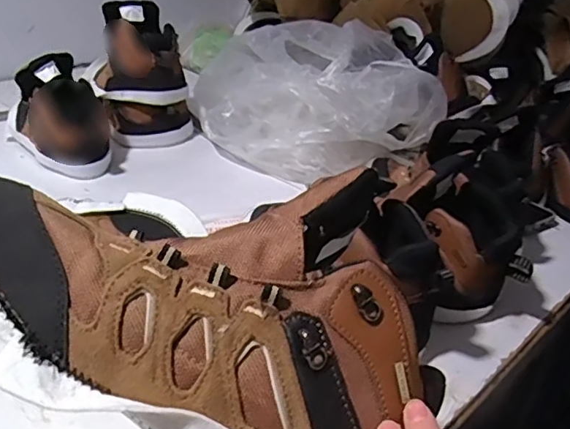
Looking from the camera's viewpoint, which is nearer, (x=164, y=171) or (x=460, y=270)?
(x=460, y=270)

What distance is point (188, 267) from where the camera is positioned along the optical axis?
25.1 cm

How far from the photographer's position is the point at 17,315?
0.770 feet

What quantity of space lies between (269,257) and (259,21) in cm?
128.7

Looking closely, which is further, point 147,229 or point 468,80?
point 468,80

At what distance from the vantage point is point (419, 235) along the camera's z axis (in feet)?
1.731

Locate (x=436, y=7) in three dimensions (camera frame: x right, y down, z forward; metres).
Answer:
(0.350, -0.476, 1.263)

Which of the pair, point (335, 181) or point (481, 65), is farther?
point (481, 65)

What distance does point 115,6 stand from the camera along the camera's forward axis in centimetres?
94.5

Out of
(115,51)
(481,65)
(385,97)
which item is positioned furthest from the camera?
(481,65)

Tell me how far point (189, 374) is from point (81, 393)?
0.047 m

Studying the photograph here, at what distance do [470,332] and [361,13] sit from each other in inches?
33.66

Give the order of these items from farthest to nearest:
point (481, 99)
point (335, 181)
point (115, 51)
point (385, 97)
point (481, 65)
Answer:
point (481, 65), point (481, 99), point (115, 51), point (385, 97), point (335, 181)

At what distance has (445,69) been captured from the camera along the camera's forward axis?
1.018 m

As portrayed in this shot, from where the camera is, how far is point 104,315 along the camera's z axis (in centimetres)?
23.3

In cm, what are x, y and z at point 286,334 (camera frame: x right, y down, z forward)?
(0.1, 5.4, 24.2)

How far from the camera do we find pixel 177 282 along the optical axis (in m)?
0.246

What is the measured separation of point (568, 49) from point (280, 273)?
1503mm

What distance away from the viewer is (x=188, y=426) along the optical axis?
0.230 m

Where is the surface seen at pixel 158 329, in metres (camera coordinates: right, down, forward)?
(-0.055, 0.050, 0.235)

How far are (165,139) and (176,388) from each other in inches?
32.47

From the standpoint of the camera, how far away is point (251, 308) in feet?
0.798

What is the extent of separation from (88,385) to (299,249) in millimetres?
112
